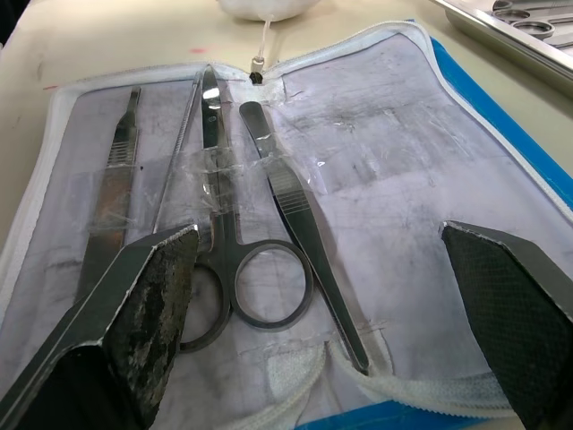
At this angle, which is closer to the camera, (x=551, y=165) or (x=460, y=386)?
(x=460, y=386)

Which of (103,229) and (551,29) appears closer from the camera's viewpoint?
(103,229)

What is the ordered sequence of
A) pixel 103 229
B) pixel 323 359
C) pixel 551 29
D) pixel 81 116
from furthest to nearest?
1. pixel 551 29
2. pixel 81 116
3. pixel 103 229
4. pixel 323 359

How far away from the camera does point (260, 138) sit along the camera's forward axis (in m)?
0.131

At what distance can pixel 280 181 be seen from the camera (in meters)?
0.117

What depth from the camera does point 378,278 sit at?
3.78 inches

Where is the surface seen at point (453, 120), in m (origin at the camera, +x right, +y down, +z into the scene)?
(0.062, -0.034, 0.129)

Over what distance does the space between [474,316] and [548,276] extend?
0.076 feet

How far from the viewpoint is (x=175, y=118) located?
0.143 metres

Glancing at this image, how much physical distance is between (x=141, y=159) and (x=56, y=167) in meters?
0.030

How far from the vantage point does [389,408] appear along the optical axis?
0.077 metres

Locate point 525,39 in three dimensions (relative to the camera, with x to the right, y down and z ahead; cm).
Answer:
(11.4, -8.1, 16.4)

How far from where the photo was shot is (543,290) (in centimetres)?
6.1

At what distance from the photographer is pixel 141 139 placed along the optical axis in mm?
136

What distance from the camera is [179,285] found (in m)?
0.086

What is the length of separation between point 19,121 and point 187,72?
80mm

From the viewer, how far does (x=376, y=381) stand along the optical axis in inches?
3.13

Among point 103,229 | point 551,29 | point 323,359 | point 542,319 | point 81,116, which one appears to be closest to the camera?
point 542,319

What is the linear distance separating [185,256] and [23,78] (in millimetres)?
176

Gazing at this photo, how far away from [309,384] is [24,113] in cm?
17.6

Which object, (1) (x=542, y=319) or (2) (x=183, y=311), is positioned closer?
(1) (x=542, y=319)

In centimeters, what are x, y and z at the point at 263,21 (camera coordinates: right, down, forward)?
(-1.4, -11.9, 21.9)

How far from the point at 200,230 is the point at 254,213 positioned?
0.057ft
